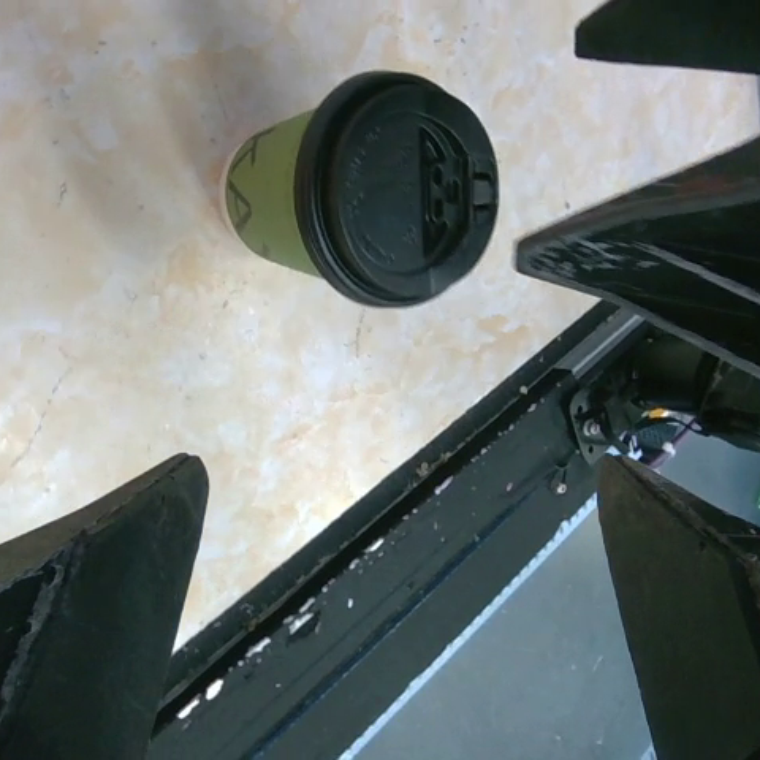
**Question:** What forward advance puts the fingertips level with the black lid, in cm? Leave out the unit.
**Answer:** 14.1

**Question:** gripper axis vs the black lid: inside 1 centimeter?
**Answer:** No.

